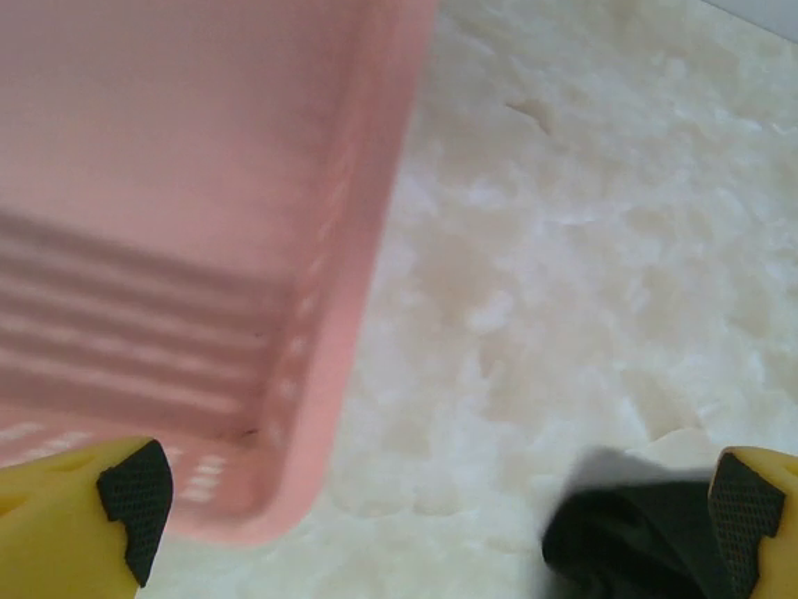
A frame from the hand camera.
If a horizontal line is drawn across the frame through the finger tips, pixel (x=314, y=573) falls below it.
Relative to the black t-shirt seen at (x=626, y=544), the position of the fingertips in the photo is higher.
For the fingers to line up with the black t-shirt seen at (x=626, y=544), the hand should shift 8.5 centimeters right.
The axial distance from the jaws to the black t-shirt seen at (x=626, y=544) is 9.8 centimeters.
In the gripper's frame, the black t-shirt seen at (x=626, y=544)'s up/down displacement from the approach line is 14.7 centimeters down.
